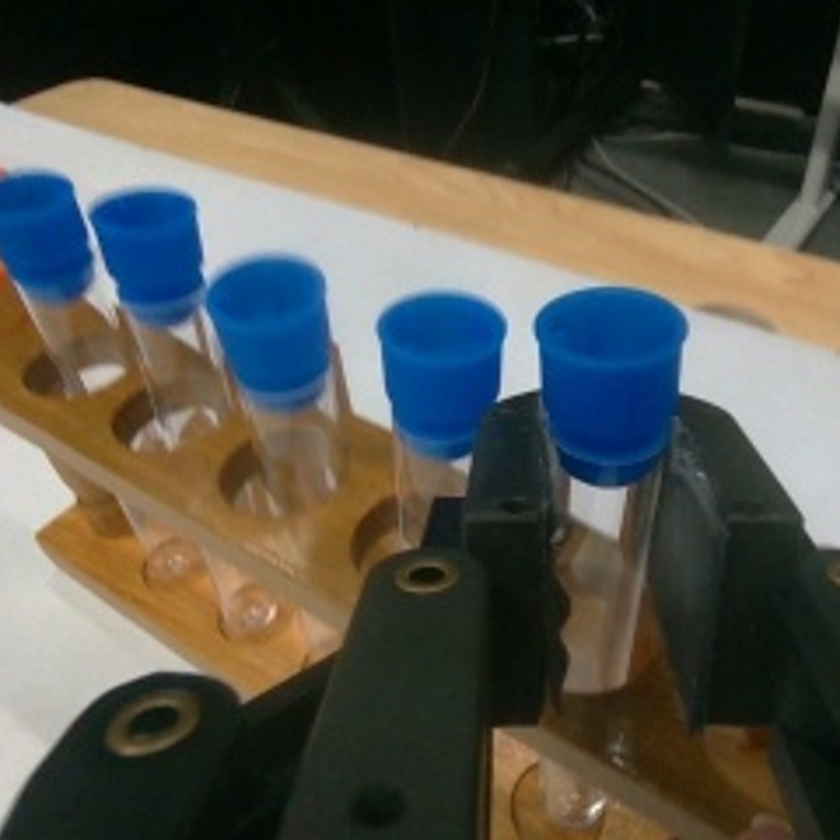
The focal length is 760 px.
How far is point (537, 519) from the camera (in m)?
0.070
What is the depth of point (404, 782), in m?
0.046
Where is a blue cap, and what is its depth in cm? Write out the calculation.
Position in the image: (610, 330)
Endpoints: (612, 288), (612, 484)
Size in the image = 484 − 288 = 196 px
True size ≈ 1.9 cm
Distance from the camera = focal length × true size ÷ size in the image = 760 × 1.9 ÷ 196 = 7.4 cm
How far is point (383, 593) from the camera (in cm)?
6.6
